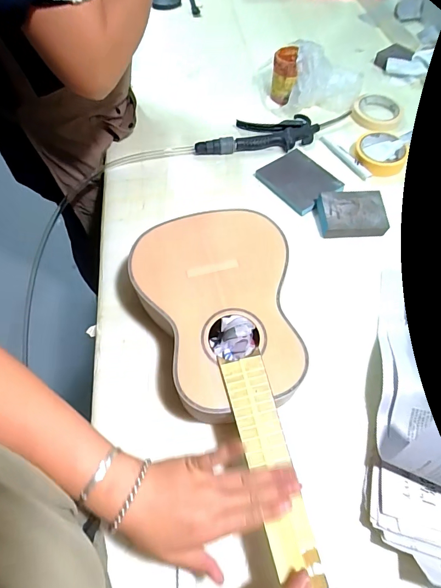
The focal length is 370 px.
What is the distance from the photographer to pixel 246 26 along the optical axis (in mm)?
898

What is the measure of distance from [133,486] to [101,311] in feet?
0.888

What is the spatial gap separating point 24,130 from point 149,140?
21.1 centimetres

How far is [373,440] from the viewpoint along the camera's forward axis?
1.406ft

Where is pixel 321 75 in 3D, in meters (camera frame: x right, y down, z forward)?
(0.194, -0.419, 0.717)

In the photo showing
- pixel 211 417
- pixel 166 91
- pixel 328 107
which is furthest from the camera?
pixel 166 91

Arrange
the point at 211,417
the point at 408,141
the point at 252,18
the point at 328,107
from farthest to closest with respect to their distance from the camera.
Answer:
the point at 252,18 > the point at 328,107 > the point at 408,141 > the point at 211,417

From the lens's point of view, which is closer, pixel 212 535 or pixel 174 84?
pixel 212 535

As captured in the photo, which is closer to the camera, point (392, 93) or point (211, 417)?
point (211, 417)

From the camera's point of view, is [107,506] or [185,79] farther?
[185,79]

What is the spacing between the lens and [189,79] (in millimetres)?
812

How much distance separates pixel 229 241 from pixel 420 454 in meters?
0.313

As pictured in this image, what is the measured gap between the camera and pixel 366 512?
383 mm

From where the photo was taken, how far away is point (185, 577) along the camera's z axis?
1.202ft

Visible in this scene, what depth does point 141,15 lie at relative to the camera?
484 mm

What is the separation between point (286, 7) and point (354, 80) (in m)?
0.399

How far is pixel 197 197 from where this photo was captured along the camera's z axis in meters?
0.646

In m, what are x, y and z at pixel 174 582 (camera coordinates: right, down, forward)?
(-0.045, 0.281, 0.363)

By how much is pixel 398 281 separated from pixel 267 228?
0.214 meters

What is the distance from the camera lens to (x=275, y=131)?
2.246 feet

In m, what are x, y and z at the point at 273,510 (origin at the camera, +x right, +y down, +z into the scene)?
(0.048, 0.193, 0.333)

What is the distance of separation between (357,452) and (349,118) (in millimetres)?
601

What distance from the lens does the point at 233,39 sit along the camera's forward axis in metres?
0.872
